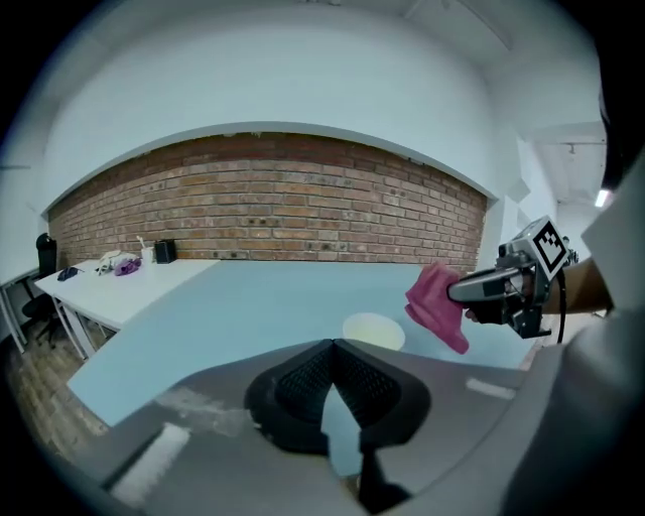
<question>checking depth order, the point at (390, 358) or the point at (395, 176) nearer the camera?</question>
<answer>The point at (390, 358).</answer>
<question>checking depth order, the point at (315, 240) or the point at (386, 298) nearer the camera?</question>
<answer>The point at (386, 298).</answer>
<question>Is the point at (186, 216) in excess of 44 cm from the lens?</question>
<answer>Yes.</answer>
<question>More than 40 cm between the camera and the point at (389, 249)?</question>
<answer>Yes.</answer>
<question>From this vantage point, how far off is the point at (298, 260)?</question>
<answer>Around 77.3 cm.</answer>
